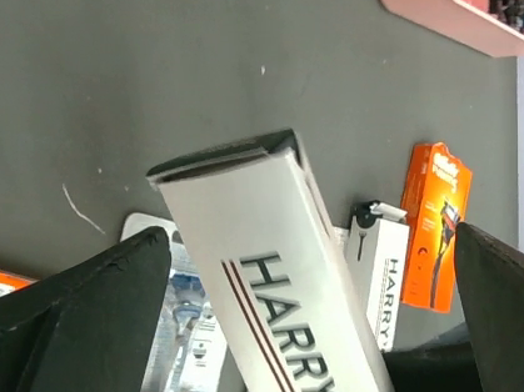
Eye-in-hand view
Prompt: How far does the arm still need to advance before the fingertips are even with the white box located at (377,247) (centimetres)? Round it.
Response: It's 16 centimetres.

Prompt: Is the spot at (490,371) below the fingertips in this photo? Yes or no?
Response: Yes.

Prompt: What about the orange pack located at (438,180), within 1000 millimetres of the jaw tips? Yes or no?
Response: Yes

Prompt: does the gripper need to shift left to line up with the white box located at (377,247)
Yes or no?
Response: No

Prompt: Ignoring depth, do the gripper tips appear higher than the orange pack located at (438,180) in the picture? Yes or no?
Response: No.

